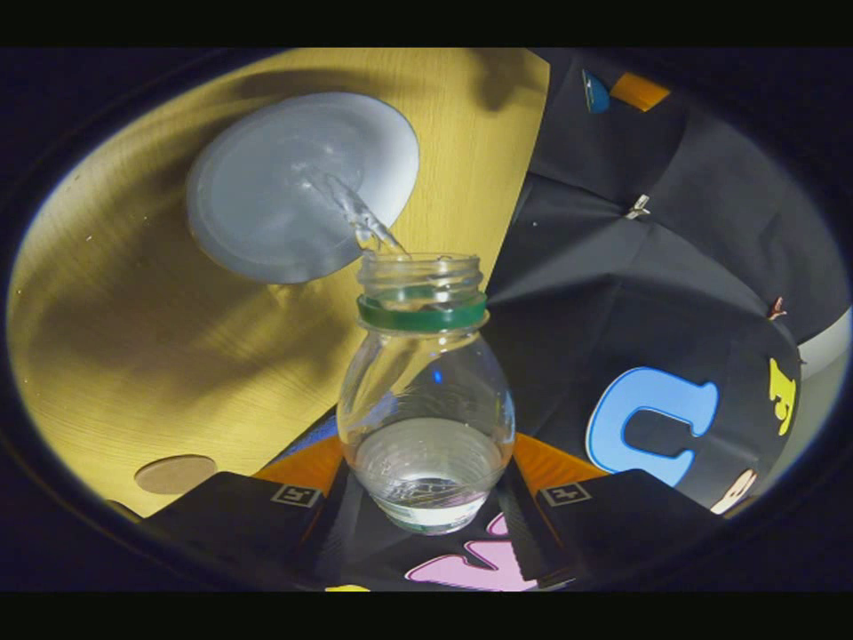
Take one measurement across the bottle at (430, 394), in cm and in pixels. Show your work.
Physical size ≈ 5.7 cm
Endpoints: (341, 391), (511, 397)
Size in the image = sqrt((511 - 341)^2 + (397 - 391)^2) = 170 px
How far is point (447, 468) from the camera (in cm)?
8.7
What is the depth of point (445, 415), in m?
0.084
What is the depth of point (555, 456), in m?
0.102
